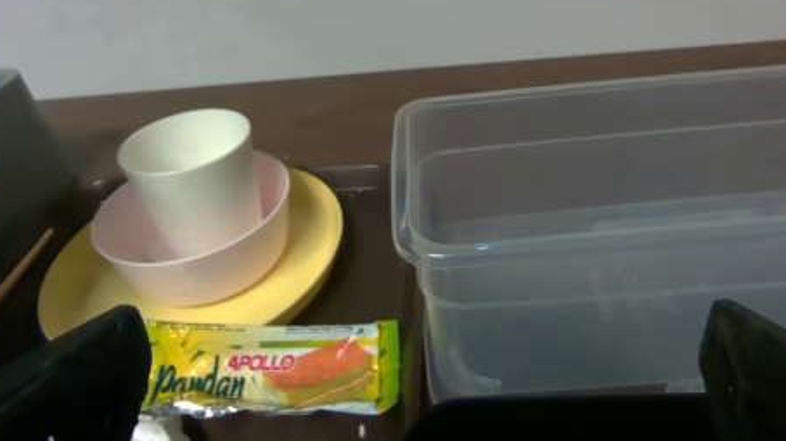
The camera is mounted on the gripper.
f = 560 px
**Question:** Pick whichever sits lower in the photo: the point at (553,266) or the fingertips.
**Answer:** The fingertips.

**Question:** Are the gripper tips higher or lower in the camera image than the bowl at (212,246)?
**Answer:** Lower.

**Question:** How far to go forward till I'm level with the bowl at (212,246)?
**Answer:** Roughly 7.8 inches.

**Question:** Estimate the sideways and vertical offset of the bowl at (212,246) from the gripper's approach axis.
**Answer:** Left by 4.7 inches, then down by 4.5 inches.

